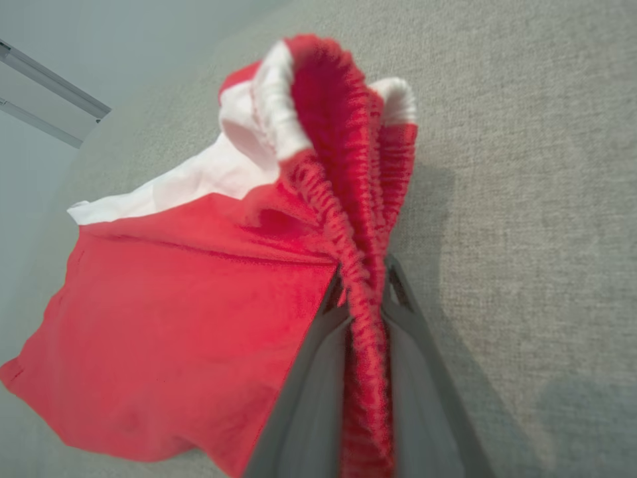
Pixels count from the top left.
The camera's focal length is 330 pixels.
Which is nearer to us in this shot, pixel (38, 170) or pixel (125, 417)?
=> pixel (125, 417)
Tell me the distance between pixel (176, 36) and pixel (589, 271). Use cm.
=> 78.8
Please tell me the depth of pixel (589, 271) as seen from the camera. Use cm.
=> 8.4
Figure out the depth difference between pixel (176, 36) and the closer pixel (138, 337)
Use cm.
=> 47.3
